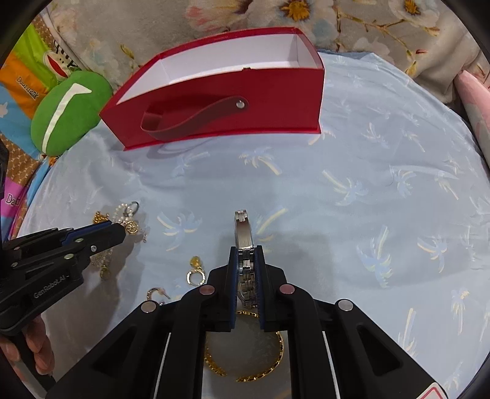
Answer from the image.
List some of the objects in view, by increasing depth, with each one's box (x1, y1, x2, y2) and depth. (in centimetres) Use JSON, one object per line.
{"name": "gold hoop earring", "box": [187, 256, 206, 287], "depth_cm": 15.0}
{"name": "red box", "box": [100, 27, 324, 149], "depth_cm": 16.7}

